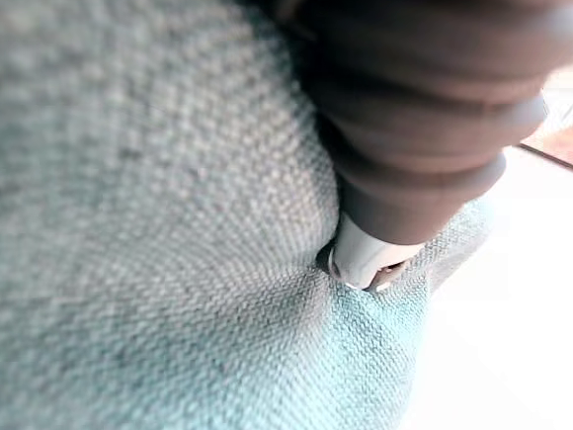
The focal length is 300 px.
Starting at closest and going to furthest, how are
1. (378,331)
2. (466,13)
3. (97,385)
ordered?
(466,13), (97,385), (378,331)

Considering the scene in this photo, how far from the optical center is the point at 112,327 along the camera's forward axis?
75mm

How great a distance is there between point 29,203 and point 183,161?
0.090 feet

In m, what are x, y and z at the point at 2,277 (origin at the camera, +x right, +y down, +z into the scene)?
(-0.055, 0.012, 0.060)

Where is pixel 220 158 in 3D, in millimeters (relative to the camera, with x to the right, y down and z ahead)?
(-14, -12, 65)

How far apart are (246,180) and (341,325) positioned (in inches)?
2.35

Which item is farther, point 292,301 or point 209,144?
point 292,301

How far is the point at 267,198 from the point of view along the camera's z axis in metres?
0.07

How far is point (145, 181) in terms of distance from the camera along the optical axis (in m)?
0.06

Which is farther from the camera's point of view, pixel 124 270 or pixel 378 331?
pixel 378 331

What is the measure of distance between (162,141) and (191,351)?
5.5 cm

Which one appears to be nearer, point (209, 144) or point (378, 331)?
point (209, 144)

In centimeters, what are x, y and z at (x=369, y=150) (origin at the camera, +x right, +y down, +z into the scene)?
(1.9, -1.4, 6.7)

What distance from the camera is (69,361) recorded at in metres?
0.07

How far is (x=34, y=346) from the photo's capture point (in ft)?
0.21

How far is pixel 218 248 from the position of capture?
0.08m

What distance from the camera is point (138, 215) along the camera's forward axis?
0.214 ft

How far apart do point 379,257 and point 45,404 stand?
3.21 inches

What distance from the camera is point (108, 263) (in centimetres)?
7.0

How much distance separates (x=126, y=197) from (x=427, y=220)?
7.1 cm

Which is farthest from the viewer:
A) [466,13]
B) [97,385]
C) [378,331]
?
[378,331]

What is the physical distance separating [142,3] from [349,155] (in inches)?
1.90

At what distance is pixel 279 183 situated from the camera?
0.07 meters
